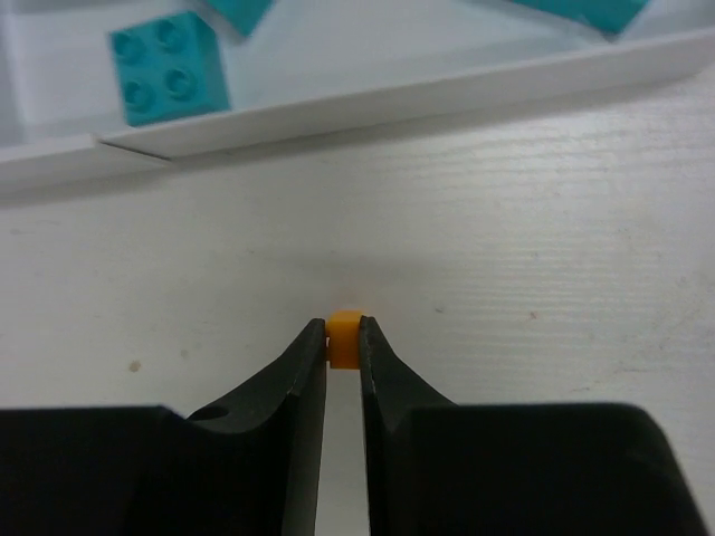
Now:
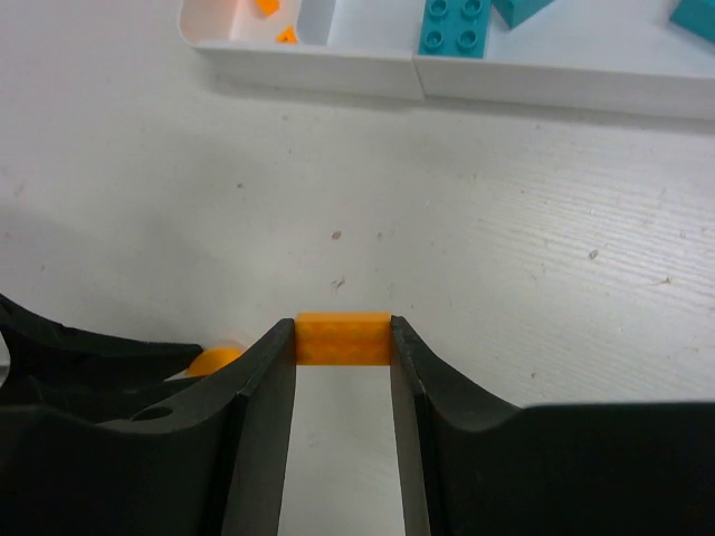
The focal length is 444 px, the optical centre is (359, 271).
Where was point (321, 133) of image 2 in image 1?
[67, 241]
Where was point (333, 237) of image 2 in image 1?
[131, 370]
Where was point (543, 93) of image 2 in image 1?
[305, 125]
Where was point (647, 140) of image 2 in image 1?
[459, 144]
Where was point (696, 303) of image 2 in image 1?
[572, 334]
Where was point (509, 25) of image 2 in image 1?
[242, 31]
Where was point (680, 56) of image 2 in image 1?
[465, 23]
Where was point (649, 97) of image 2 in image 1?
[436, 99]
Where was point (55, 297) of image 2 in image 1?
out of view
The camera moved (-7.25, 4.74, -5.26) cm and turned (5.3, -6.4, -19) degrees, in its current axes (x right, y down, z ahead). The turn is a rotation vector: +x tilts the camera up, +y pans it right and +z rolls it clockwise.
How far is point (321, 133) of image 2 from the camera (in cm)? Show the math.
Same point in image 1: (67, 241)
Lens distortion: small
Without the rotation = (67, 241) rotated by (-5.3, 6.4, 19) degrees = (152, 203)
Shift in x = 152 − 321 = -169 px
Pixels from centre = 152 − 359 = -207 px
Depth = (focal length × move right − pixels from centre × move ahead) / shift = (444 × (-7.25) − (-207) × (-5.26)) / (-169) = (-3219 − 1088.82) / (-169) = -4307.82 / (-169) = 25.5 cm
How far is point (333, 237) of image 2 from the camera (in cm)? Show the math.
Same point in image 1: (131, 370)
Lens distortion: small
Without the rotation = (131, 370) rotated by (-5.3, 6.4, 19) degrees = (161, 337)
Shift in x = 161 − 333 = -172 px
Pixels from centre = 161 − 359 = -198 px
Depth = (focal length × move right − pixels from centre × move ahead) / shift = (444 × (-7.25) − (-198) × (-5.26)) / (-172) = (-3219 − 1041.48) / (-172) = -4260.48 / (-172) = 24.8 cm
